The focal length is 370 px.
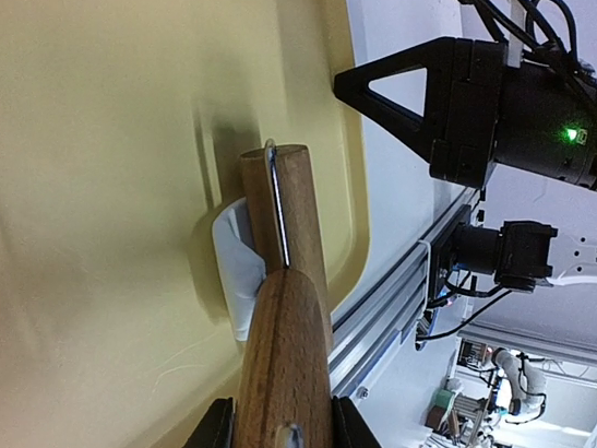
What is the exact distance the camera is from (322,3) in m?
0.197

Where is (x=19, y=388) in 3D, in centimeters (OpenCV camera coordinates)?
(-9.3, 5.6, 9.2)

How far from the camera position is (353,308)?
28.0 centimetres

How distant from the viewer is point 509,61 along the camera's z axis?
0.146 metres

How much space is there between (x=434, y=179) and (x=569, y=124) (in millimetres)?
272

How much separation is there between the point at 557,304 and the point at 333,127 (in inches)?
25.55

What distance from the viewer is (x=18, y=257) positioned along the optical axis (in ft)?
0.296

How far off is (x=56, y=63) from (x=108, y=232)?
0.192ft

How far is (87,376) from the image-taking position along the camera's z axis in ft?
0.374

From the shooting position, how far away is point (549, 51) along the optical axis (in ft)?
0.452

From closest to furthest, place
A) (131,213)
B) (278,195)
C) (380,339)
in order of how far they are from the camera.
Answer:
(131,213) < (278,195) < (380,339)

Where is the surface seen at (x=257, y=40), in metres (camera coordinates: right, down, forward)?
(-0.019, -0.084, 0.156)

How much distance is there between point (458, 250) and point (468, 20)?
13.63 inches

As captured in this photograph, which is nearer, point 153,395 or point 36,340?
point 36,340

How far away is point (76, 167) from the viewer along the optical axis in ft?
0.337

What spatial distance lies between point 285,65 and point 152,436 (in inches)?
7.50

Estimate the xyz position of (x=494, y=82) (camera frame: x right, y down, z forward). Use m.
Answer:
(0.085, -0.060, 0.137)

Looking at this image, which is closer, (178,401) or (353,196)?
(178,401)

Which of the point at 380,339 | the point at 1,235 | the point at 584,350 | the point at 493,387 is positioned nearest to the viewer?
the point at 1,235

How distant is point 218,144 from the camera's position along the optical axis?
14.9cm

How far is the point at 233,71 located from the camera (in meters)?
0.147

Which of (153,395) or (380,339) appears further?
(380,339)

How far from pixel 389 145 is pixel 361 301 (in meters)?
0.126
